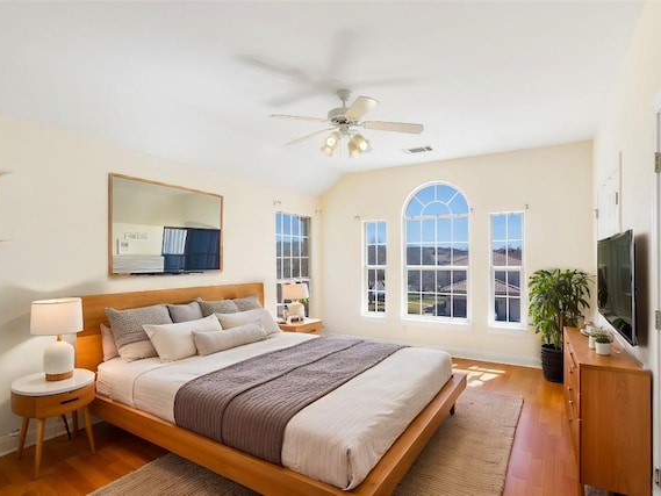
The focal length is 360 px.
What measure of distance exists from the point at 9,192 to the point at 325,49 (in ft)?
8.67

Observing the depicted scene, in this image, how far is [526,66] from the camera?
2698 millimetres

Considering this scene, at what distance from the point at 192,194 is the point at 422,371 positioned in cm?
317

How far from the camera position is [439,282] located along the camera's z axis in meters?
5.50

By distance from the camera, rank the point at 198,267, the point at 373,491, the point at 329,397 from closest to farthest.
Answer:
the point at 373,491 → the point at 329,397 → the point at 198,267

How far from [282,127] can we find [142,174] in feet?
5.06

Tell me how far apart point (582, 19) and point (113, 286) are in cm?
427

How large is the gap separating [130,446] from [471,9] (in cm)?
391

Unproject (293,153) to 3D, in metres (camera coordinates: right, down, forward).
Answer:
(-0.50, -1.29, 5.00)

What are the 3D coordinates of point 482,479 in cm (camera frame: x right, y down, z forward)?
(101, 154, 238)

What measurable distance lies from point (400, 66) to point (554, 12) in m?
1.02

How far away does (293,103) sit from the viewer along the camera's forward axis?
3.39m

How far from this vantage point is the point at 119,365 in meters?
3.12

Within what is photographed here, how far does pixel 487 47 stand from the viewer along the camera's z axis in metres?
2.44

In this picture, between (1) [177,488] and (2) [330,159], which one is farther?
(2) [330,159]

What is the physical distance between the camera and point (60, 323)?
2.77 meters

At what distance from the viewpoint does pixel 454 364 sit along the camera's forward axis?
4890 millimetres

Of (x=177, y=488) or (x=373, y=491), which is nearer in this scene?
(x=373, y=491)

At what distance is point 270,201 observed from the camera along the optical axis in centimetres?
542

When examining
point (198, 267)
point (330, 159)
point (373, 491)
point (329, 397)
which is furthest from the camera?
point (330, 159)

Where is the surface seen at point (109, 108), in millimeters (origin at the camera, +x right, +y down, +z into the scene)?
(-1919, -1216, 3265)

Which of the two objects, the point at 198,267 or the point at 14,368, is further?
the point at 198,267

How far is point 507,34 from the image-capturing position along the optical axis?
2297mm
